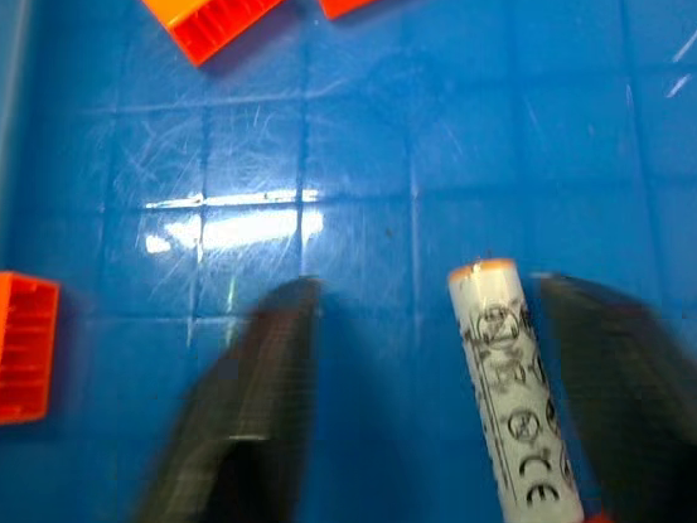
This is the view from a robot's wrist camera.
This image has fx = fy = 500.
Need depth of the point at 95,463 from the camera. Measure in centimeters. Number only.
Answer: 10.9
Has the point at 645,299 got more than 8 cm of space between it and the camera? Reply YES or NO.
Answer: YES
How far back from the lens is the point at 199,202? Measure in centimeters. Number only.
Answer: 12.2
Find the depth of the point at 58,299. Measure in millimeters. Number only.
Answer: 118
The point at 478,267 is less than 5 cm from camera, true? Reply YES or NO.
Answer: NO
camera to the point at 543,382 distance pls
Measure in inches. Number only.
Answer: 3.6
